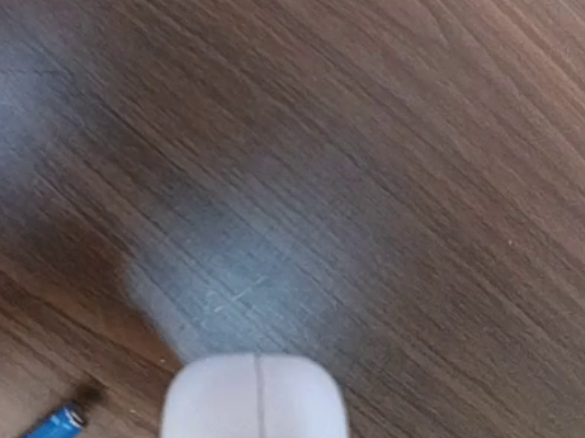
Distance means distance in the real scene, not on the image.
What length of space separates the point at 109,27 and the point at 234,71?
0.182 feet

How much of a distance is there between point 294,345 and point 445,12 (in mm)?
174

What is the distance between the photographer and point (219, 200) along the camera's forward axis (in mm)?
191

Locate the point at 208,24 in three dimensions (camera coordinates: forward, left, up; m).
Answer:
(0.201, 0.034, 0.081)

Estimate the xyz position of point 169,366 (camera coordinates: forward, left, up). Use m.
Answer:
(0.177, 0.044, -0.054)

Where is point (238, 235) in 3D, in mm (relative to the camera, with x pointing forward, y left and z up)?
(191, 20, -6)

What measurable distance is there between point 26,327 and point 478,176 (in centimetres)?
19.8

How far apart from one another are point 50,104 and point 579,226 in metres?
0.25

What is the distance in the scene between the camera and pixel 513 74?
24.0cm

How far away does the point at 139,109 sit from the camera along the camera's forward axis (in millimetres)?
188

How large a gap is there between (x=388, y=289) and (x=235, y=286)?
6.1cm

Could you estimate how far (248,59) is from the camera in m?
0.20

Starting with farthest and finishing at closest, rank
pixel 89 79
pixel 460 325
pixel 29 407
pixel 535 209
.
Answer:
pixel 535 209, pixel 460 325, pixel 89 79, pixel 29 407

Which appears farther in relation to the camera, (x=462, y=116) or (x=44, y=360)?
(x=462, y=116)

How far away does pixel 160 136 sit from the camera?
189mm

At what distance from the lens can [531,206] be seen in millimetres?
229

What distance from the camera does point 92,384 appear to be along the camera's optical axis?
168mm

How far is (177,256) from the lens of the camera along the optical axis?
0.18 m

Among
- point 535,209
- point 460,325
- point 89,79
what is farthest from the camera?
point 535,209

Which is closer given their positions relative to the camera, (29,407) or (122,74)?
(29,407)

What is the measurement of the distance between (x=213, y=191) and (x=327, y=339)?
0.234 ft

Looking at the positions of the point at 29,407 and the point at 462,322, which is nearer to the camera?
the point at 29,407

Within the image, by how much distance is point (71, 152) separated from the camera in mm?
179
